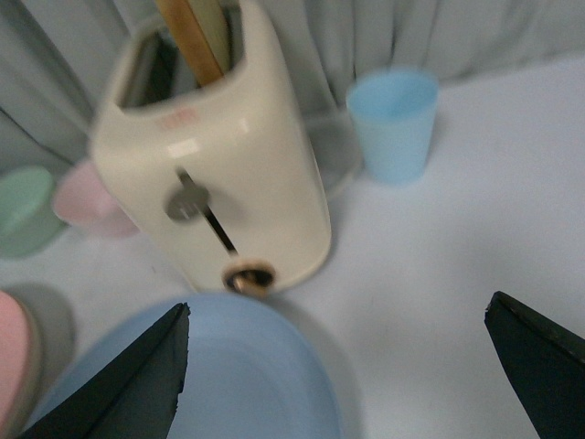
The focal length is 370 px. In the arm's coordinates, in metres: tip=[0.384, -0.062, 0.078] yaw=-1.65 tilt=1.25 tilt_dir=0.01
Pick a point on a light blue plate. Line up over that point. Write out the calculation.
Light blue plate: at (229, 375)
Where the gripper would land: (370, 433)
Offset right in the picture ≈ -0.095 m
Offset up in the picture ≈ 0.040 m
Picture right, in the arm's axes = (cos(yaw), sin(yaw)) = (cos(-1.65), sin(-1.65)) = (-0.079, -0.997)
Picture up, in the arm's axes = (-sin(yaw), cos(yaw)) = (0.997, -0.079)
Move = offset right * picture right + offset up * picture up = -0.095 * (-0.079, -0.997) + 0.040 * (0.997, -0.079) = (0.047, 0.092) m
New position = tip + move = (0.384, -0.062) + (0.047, 0.092) = (0.431, 0.030) m
Length of the move = sqrt(0.047^2 + 0.092^2) = 0.103 m
Lined up to begin with (within 0.02 m)? 0.103 >= 0.02, so no
